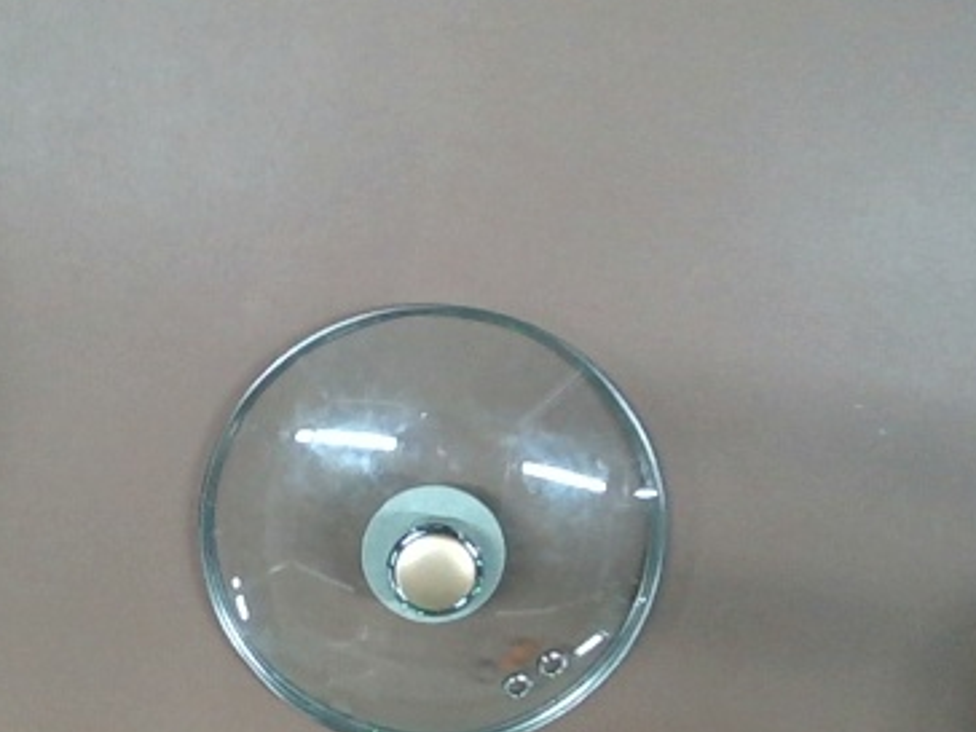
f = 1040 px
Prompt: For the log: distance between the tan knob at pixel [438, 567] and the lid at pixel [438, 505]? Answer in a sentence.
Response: A straight line from the tan knob at pixel [438, 567] to the lid at pixel [438, 505] would be 33 mm long.

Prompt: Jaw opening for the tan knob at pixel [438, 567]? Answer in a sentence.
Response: To grasp the tan knob at pixel [438, 567], the gripper must open about 40 mm.

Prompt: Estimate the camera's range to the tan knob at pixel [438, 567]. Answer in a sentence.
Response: The tan knob at pixel [438, 567] sits 485 mm from the camera.

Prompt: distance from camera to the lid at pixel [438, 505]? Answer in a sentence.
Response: Relative to the camera, the lid at pixel [438, 505] sits at a depth of 504 mm.

